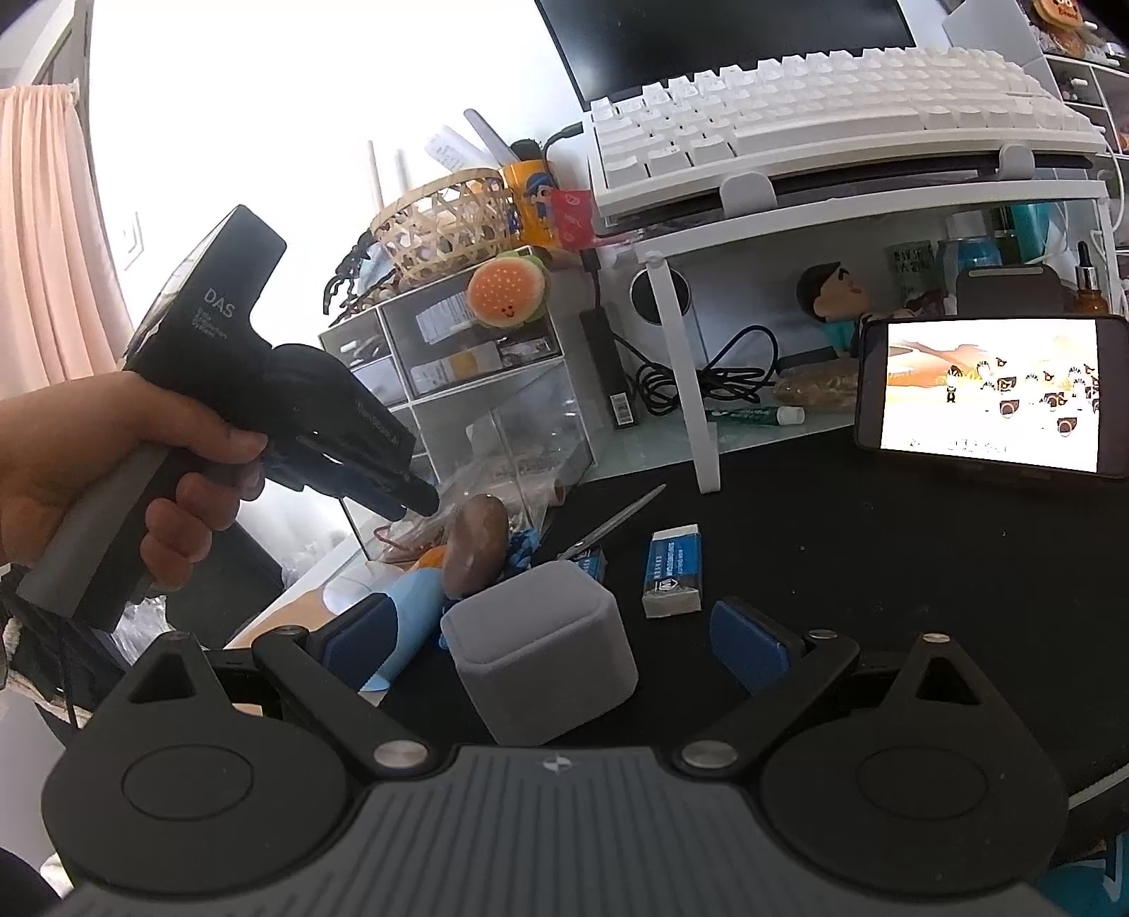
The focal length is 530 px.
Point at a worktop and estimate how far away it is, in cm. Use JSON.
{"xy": [881, 564], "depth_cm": 18.1}
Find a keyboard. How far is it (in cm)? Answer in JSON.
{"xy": [811, 106], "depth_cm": 20.6}
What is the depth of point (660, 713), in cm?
15.7
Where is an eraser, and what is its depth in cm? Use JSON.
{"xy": [673, 570], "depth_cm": 21.5}
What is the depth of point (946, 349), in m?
0.206
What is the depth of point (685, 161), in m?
0.224
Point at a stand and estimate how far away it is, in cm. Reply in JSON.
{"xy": [833, 211], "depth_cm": 21.4}
